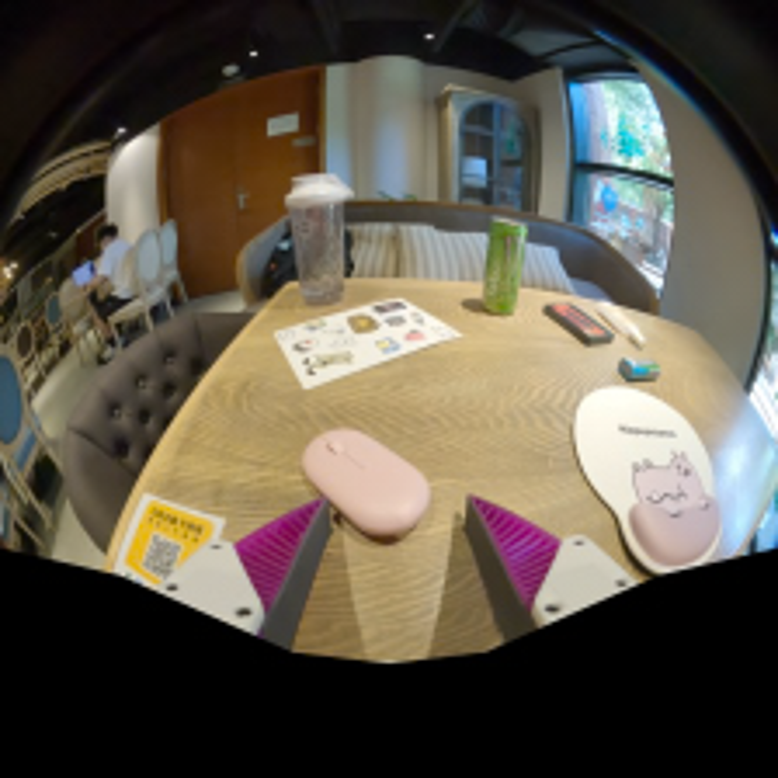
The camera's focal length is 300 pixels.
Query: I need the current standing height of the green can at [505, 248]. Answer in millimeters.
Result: approx. 141 mm
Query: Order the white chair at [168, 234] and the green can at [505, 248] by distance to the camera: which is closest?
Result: the green can
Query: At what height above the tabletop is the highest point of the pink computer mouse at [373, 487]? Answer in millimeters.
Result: approx. 22 mm
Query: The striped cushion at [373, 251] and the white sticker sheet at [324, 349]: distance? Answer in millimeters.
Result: approx. 1031 mm
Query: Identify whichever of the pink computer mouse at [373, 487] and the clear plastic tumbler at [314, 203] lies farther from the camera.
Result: the clear plastic tumbler
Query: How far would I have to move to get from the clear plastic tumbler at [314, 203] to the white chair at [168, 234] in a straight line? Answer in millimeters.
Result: approx. 2901 mm
